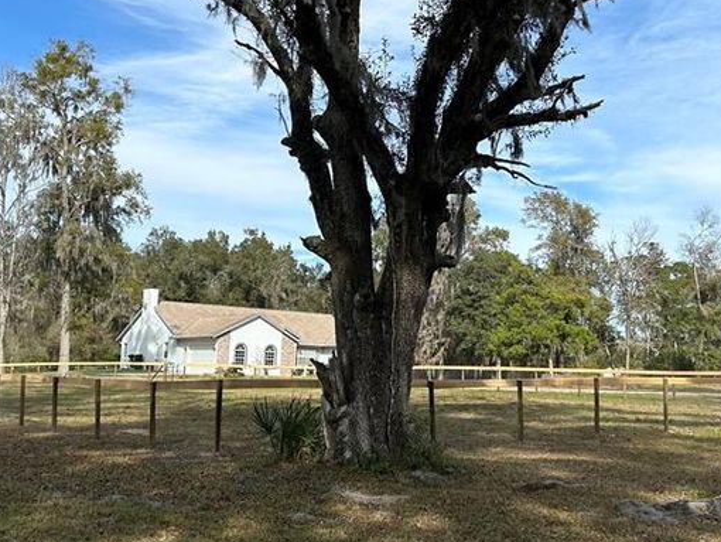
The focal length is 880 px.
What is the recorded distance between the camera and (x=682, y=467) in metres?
10.6

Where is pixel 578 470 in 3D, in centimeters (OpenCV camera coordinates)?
(252, 229, 1025)

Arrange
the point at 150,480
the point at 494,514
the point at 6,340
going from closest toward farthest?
the point at 494,514, the point at 150,480, the point at 6,340

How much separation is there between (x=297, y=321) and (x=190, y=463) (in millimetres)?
36032

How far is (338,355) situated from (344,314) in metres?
0.45

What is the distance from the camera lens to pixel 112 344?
48.2 meters

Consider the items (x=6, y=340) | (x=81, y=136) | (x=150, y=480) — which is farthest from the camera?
(x=6, y=340)

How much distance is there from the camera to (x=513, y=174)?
10528mm

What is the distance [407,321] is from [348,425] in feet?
4.24

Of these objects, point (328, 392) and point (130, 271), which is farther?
point (130, 271)

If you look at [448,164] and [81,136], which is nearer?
[448,164]

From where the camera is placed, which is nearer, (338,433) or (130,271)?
(338,433)

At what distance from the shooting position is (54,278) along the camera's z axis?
33678 mm

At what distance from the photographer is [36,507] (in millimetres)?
7641

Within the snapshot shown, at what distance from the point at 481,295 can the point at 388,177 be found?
3805cm

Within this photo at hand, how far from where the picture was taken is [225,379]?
546 inches

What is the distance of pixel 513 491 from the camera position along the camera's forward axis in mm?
8675

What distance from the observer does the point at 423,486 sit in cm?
889

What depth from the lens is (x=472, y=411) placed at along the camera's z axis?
65.3 feet

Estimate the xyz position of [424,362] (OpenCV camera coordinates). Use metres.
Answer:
(3.32, 4.72, 45.66)

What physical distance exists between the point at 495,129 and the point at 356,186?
1634 mm

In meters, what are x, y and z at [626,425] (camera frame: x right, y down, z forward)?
(4.84, 2.79, 16.13)

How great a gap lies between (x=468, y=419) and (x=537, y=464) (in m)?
6.81
